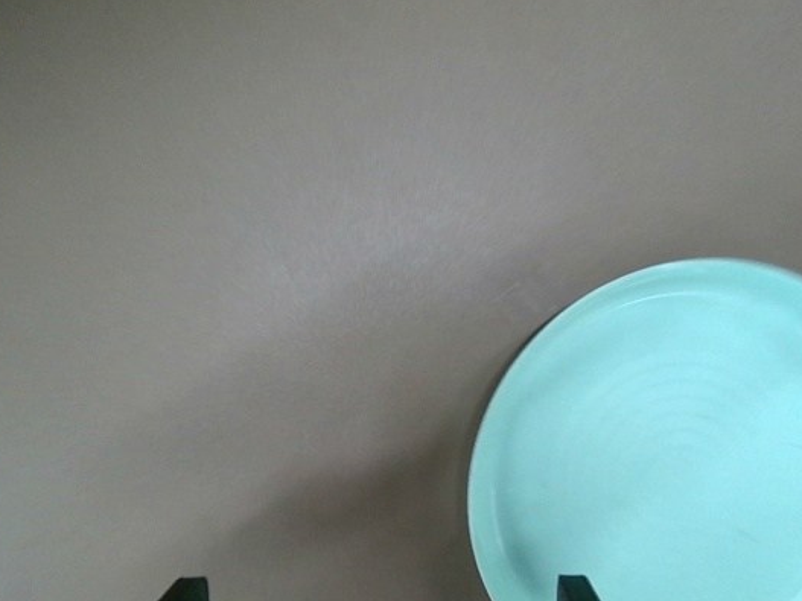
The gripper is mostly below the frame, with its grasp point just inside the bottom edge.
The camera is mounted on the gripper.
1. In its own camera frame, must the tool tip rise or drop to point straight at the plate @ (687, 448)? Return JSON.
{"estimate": "up"}
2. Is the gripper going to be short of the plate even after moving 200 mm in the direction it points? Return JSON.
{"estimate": false}
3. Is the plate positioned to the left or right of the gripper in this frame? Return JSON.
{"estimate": "right"}
